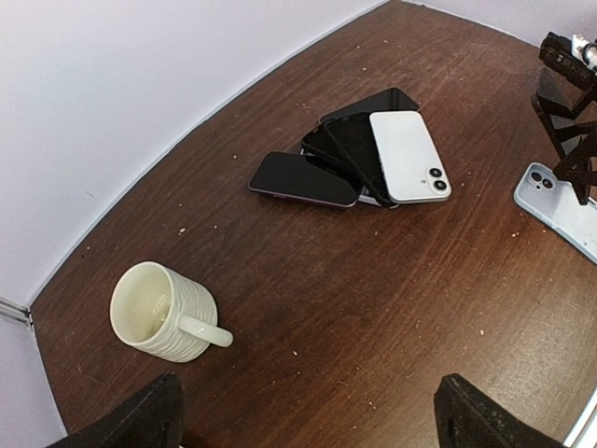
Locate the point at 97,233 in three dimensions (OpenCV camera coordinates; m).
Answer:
(-0.372, 0.000, 0.473)

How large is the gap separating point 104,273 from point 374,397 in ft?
1.405

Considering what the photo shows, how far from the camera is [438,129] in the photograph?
40.5 centimetres

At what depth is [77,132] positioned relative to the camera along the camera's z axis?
0.401 metres

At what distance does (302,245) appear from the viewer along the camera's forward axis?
370 mm

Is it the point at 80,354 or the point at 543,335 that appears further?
the point at 80,354

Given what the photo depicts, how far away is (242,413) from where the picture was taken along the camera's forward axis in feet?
0.960

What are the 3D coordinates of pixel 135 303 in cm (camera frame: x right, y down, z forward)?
(-20.1, 8.2, 32.6)

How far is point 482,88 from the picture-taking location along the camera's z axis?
0.427 meters

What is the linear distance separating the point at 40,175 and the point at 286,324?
0.468 m

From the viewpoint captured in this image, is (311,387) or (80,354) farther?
(80,354)

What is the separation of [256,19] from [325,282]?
50.2 cm

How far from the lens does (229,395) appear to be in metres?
0.304

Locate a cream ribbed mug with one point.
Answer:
(160, 313)

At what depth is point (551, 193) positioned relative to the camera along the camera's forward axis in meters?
0.317

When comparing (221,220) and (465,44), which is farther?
(465,44)

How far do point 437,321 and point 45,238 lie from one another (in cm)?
64.3

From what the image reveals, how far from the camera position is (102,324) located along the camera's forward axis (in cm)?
38.4
